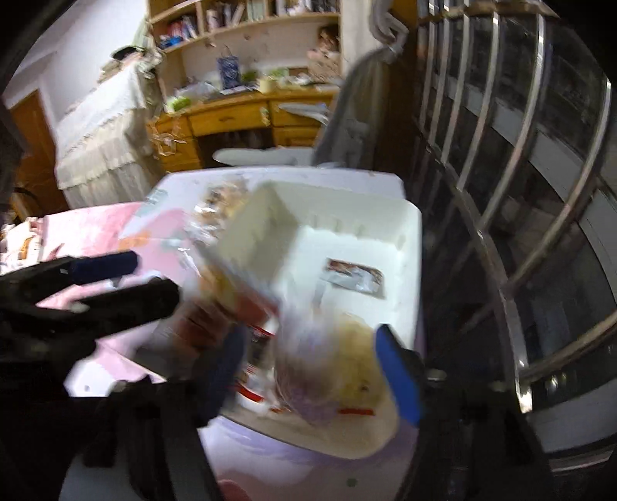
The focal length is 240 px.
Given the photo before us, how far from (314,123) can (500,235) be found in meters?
1.02

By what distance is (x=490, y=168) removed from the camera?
274mm

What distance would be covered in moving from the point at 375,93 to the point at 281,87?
0.67m

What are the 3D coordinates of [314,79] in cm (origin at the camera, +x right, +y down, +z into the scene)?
(3.1, -112.8, 110.3)

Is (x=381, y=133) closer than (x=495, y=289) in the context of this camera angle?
No

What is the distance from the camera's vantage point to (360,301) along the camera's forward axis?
0.31m

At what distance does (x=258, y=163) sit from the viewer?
569mm

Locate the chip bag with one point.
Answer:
[231, 285]

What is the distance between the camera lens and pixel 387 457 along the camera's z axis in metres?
0.19

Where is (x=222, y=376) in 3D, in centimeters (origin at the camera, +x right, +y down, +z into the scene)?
(-3.6, 4.6, 8.4)

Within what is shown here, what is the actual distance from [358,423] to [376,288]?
178 millimetres

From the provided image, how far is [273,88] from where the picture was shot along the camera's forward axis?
3.022 ft

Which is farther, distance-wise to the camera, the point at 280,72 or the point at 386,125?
the point at 280,72

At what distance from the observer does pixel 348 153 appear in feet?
2.25

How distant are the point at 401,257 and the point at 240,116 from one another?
1.13 meters

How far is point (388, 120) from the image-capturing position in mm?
696

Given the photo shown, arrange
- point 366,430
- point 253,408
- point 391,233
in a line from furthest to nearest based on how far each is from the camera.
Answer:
point 391,233 > point 253,408 > point 366,430

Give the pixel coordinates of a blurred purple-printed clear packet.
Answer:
(308, 370)

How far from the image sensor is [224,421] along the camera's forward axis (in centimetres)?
22.4
